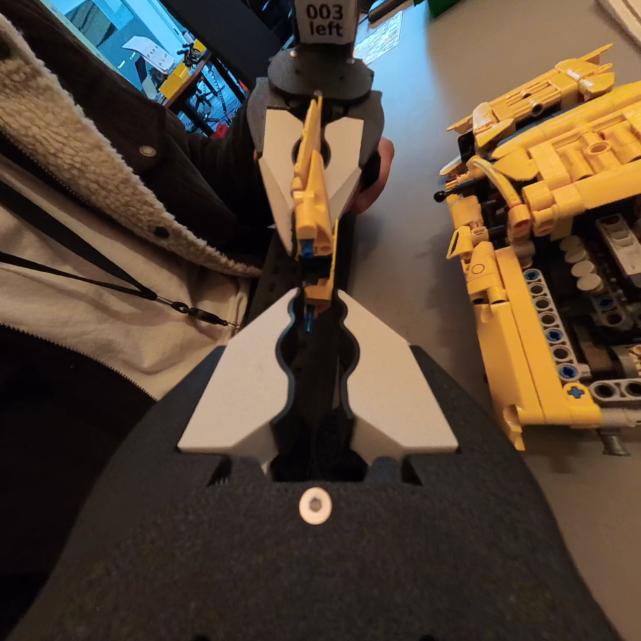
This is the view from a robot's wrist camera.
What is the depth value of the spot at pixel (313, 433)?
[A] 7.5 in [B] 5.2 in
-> [A] 7.5 in
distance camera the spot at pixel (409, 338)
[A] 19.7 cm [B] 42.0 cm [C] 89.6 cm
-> [A] 19.7 cm
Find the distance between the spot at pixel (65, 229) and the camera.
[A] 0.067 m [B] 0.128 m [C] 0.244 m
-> [C] 0.244 m
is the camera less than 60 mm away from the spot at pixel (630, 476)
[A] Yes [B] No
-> [B] No
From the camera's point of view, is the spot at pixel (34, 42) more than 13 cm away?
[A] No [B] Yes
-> [B] Yes
